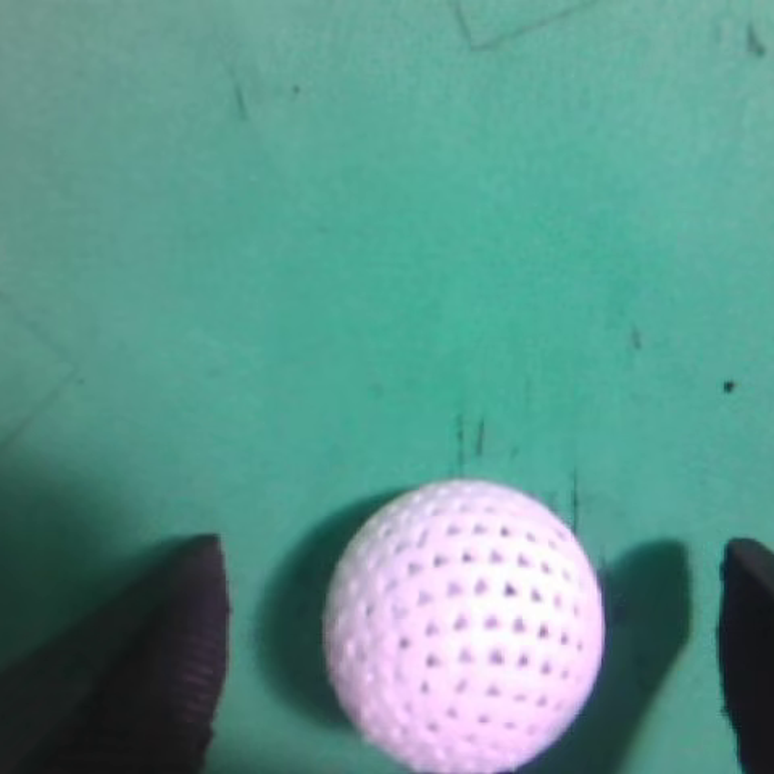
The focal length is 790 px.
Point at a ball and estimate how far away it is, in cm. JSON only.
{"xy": [465, 608], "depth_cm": 11.2}
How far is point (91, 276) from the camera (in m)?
0.132
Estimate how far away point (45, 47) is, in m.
0.126
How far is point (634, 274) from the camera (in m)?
0.130
